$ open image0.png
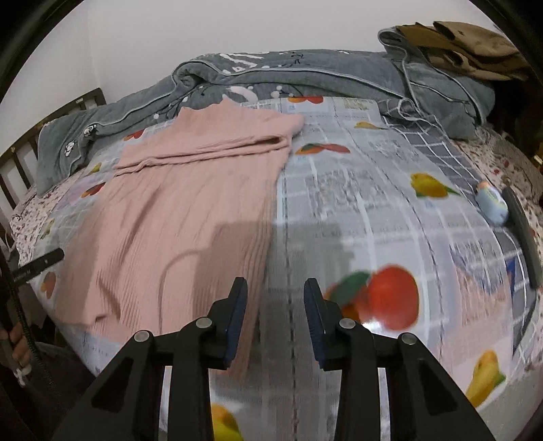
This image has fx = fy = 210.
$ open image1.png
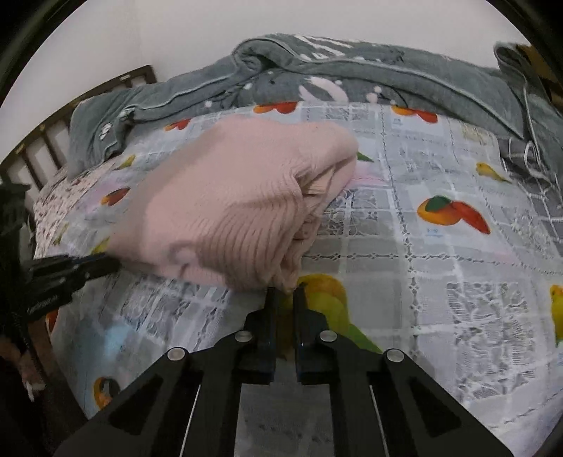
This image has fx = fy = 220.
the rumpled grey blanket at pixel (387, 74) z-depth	0.276 m
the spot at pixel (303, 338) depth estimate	0.079 m
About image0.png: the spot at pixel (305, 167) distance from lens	0.249 m
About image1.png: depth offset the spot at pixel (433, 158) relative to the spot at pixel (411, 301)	0.128 m
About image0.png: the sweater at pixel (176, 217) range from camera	0.202 m
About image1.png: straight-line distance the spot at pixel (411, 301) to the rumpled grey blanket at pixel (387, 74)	0.392 m
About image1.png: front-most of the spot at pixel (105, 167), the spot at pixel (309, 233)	The spot at pixel (309, 233)
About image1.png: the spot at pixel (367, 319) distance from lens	0.114 m
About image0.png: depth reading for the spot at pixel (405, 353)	0.056 m
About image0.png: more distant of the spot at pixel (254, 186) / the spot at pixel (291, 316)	The spot at pixel (254, 186)
